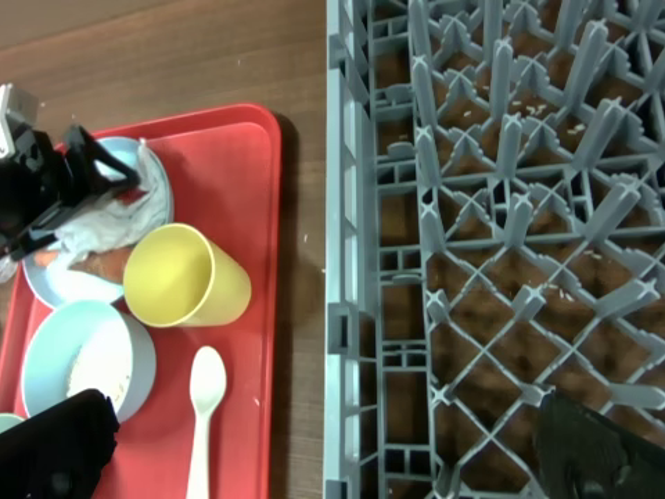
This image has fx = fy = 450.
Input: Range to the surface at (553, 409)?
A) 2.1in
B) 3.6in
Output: B) 3.6in
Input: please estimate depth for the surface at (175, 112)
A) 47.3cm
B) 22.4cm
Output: A) 47.3cm
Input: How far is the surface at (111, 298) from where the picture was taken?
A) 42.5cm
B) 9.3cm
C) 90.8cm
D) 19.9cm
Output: A) 42.5cm
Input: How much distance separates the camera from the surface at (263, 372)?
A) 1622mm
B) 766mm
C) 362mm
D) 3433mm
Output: C) 362mm
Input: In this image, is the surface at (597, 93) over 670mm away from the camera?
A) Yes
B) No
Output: B) No
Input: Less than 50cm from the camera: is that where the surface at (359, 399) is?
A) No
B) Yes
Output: B) Yes
